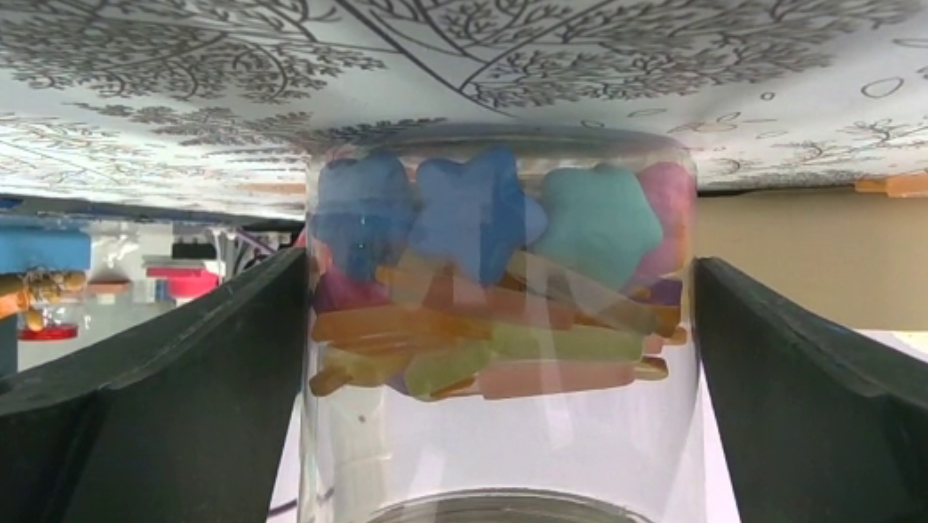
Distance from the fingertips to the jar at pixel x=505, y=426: 4.4 centimetres.
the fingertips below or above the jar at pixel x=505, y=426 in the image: Above.
